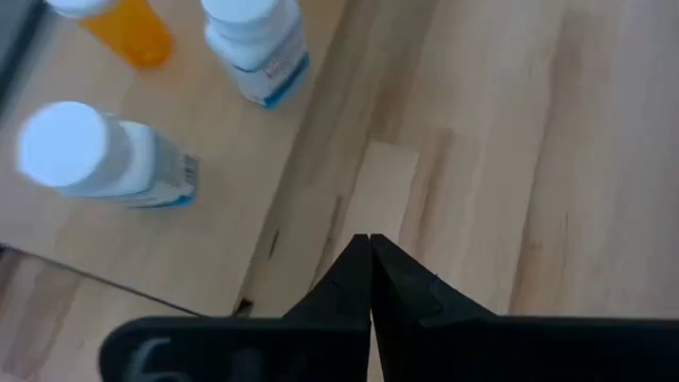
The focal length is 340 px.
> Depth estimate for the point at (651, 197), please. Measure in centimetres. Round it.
27 centimetres
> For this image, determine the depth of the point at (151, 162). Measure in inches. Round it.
7 inches
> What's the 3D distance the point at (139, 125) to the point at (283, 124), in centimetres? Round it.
9 centimetres
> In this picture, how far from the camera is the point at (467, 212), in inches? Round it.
11 inches
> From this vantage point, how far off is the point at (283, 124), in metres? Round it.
0.24 metres
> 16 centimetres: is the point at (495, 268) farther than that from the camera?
Yes
